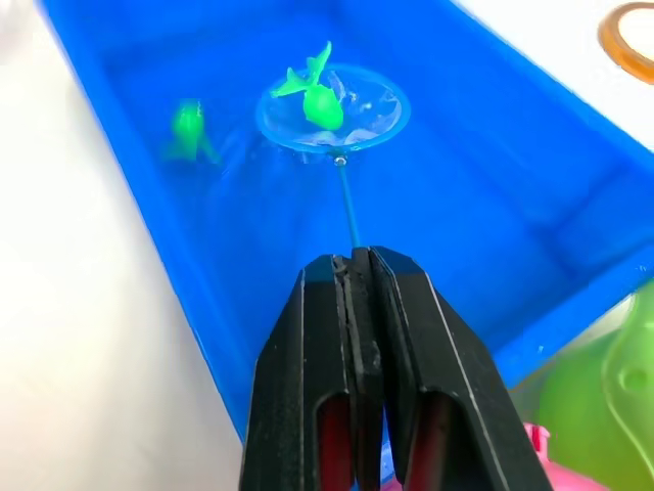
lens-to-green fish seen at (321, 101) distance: 18.9 cm
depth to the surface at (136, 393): 17.5 cm
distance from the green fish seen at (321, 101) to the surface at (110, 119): 9.4 cm
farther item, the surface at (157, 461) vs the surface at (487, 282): the surface at (487, 282)
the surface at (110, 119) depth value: 17.4 cm
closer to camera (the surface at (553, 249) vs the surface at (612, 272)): the surface at (612, 272)
